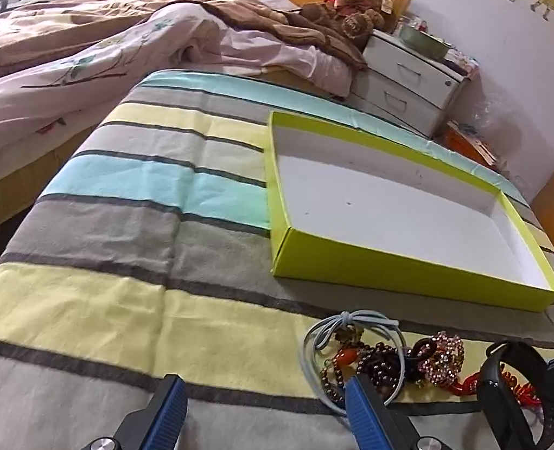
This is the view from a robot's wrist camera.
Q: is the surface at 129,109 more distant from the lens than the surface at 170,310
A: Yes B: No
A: A
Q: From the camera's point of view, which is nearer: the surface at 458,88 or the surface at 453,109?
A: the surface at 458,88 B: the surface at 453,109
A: A
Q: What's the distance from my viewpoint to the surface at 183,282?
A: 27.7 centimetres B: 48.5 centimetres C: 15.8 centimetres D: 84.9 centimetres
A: C
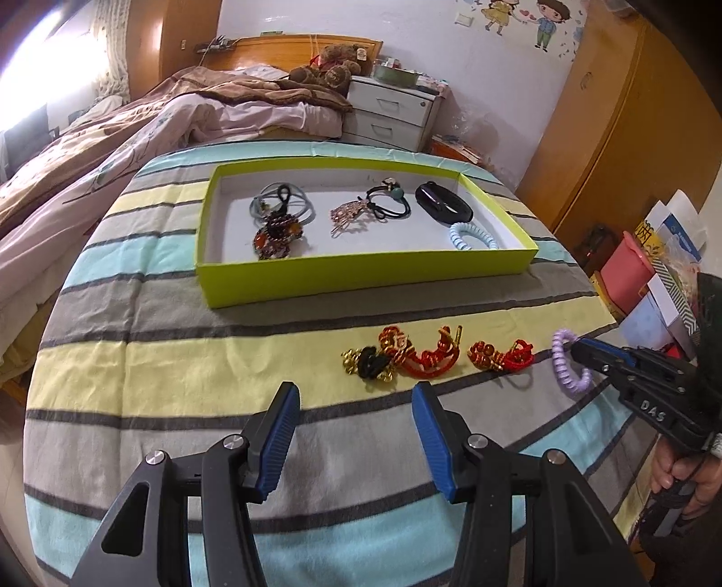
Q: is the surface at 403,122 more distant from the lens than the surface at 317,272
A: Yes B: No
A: A
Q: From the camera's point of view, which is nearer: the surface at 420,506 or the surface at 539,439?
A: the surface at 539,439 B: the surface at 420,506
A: B
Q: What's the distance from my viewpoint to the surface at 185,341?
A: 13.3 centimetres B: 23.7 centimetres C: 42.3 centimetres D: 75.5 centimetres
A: A
